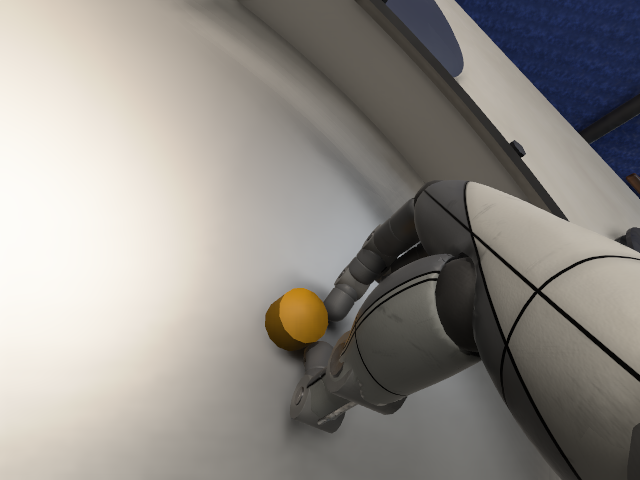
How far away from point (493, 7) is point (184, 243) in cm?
169.0

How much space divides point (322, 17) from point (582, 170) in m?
0.984

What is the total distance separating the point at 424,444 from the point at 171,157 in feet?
0.695

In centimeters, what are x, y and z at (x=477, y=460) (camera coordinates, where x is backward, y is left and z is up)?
(-20.0, -9.5, -13.3)

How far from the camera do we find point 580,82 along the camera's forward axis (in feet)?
4.568

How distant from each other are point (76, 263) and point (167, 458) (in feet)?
0.273

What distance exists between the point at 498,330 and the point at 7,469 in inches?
5.58

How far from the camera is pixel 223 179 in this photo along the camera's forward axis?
19.7cm

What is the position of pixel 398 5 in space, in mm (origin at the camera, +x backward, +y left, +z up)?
(-603, -142, 424)

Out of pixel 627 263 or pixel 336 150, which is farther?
pixel 336 150

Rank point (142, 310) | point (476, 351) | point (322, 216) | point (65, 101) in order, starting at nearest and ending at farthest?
point (476, 351)
point (142, 310)
point (65, 101)
point (322, 216)

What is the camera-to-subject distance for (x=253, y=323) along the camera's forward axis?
0.164m

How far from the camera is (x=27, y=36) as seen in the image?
0.561ft

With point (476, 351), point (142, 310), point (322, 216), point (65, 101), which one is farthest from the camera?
point (322, 216)

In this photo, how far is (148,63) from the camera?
0.208 m

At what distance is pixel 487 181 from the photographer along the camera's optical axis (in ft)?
0.929

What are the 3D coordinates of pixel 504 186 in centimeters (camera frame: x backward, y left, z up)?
(-27.6, -15.3, 4.4)

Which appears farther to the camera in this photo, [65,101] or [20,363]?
[65,101]

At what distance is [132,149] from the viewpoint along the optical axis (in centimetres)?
17.3

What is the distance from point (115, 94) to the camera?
184mm

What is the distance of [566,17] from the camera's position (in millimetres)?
1284

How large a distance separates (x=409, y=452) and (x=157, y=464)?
0.125 m

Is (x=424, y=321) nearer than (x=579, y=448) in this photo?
No
